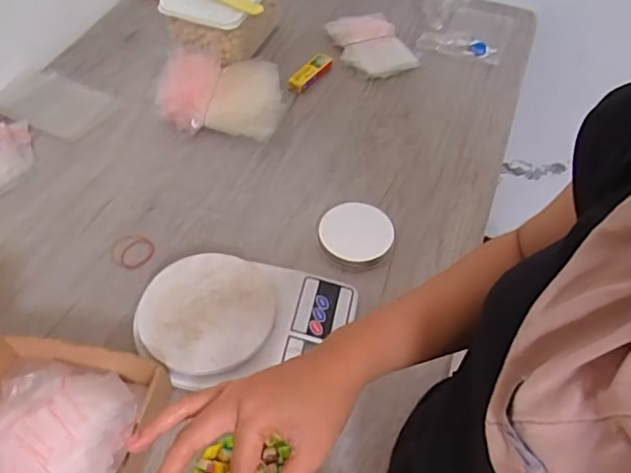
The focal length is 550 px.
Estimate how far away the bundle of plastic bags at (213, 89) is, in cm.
77.3
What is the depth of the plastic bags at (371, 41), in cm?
87.7
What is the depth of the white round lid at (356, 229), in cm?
65.0
